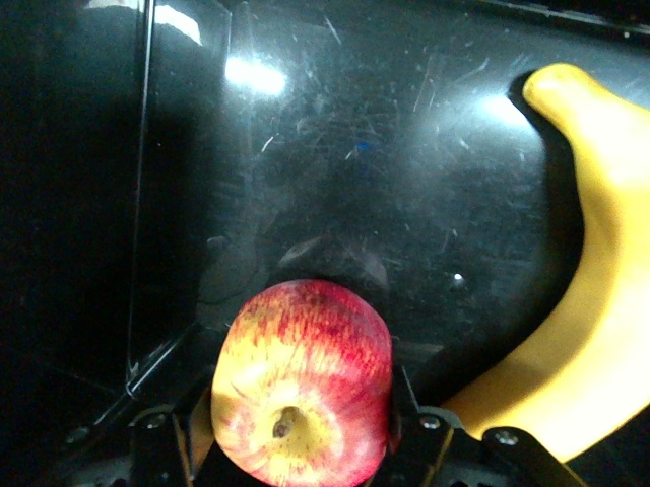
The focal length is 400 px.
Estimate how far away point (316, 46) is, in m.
0.152
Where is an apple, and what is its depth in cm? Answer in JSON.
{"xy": [303, 375], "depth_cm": 12.2}
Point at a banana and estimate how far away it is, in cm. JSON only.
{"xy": [574, 380], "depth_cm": 13.7}
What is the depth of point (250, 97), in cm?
16.0
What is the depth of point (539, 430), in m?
0.142
